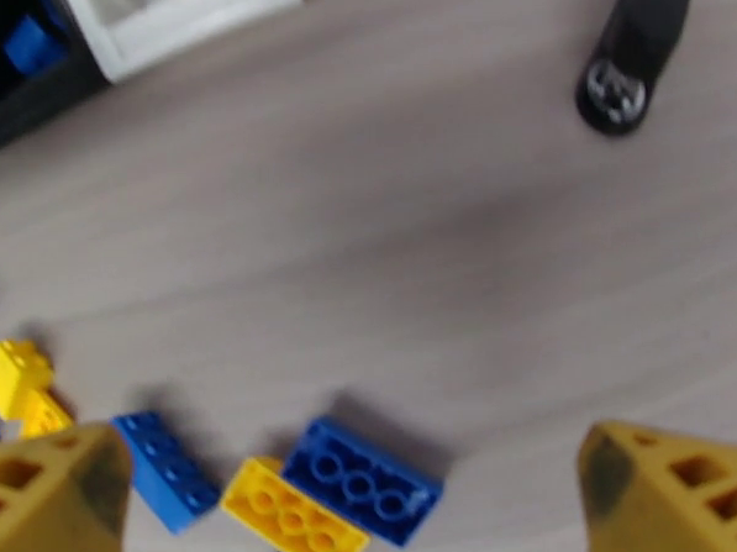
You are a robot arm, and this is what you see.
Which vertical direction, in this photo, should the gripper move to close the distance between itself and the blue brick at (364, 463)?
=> down
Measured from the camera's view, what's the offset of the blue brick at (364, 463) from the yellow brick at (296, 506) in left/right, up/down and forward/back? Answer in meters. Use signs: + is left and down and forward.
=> -0.029, -0.021, 0.005
